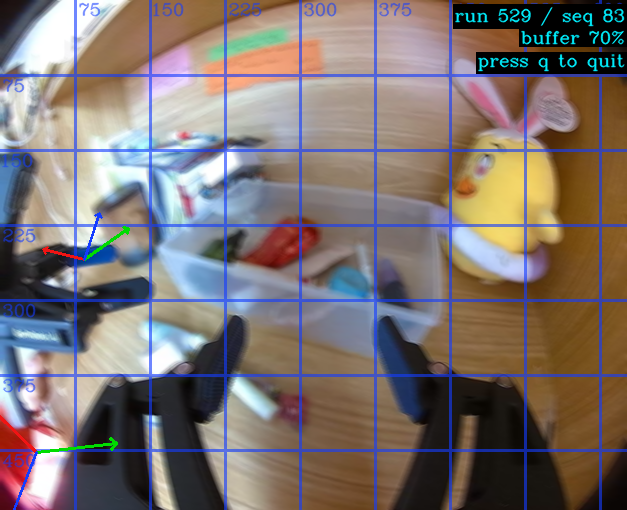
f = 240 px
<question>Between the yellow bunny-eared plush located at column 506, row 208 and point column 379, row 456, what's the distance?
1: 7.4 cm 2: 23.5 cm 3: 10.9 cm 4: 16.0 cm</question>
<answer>2</answer>
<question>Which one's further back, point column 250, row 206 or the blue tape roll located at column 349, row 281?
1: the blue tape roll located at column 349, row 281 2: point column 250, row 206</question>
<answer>2</answer>
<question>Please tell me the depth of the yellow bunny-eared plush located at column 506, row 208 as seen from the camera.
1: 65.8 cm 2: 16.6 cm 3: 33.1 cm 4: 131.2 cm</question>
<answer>2</answer>
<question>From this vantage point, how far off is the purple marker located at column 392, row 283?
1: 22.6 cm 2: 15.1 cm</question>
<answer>1</answer>
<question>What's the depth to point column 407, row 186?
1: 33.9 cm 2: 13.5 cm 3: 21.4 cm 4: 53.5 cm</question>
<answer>1</answer>
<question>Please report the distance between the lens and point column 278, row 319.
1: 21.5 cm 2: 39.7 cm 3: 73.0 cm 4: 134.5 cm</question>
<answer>1</answer>
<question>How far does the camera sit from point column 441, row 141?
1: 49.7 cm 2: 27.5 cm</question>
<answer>2</answer>
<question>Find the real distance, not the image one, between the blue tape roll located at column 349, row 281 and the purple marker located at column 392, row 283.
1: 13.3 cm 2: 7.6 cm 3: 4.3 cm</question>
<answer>3</answer>
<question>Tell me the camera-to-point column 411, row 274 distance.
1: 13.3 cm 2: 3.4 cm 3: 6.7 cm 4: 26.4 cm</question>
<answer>4</answer>
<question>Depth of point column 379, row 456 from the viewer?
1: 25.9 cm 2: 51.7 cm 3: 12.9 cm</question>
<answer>3</answer>
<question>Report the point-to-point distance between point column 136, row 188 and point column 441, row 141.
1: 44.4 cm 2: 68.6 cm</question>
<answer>1</answer>
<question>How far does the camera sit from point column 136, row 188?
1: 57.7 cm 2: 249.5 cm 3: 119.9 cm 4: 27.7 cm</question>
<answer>4</answer>
